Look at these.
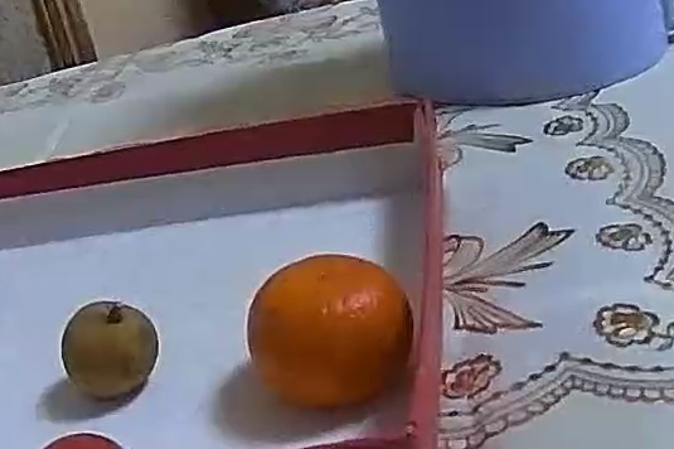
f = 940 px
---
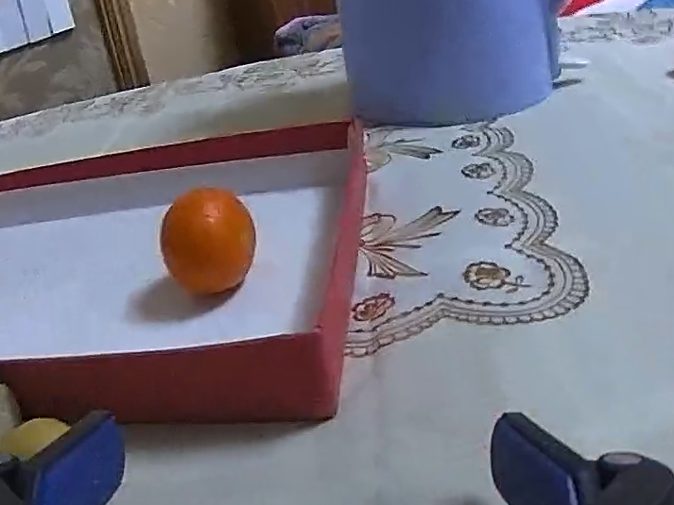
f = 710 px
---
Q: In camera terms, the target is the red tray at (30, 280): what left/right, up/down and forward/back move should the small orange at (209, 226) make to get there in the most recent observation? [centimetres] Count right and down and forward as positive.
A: (-10.6, 2.6, 7.2)
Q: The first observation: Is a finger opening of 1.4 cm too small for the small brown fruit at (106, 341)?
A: Yep.
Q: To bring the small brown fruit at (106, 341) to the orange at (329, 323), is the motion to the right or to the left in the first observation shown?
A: right
